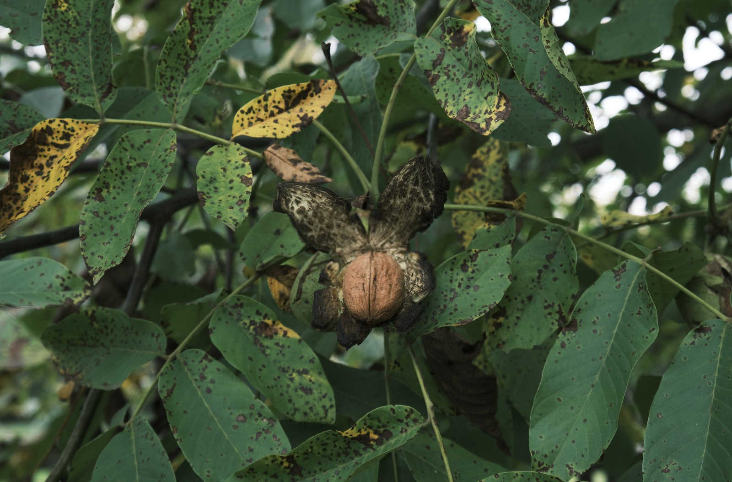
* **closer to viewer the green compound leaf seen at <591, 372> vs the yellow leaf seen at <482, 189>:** the green compound leaf
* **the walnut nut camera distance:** 41 centimetres
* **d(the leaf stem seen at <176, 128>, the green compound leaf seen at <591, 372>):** 24 centimetres
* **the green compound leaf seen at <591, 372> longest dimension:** 11 centimetres
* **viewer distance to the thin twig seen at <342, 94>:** 45 centimetres
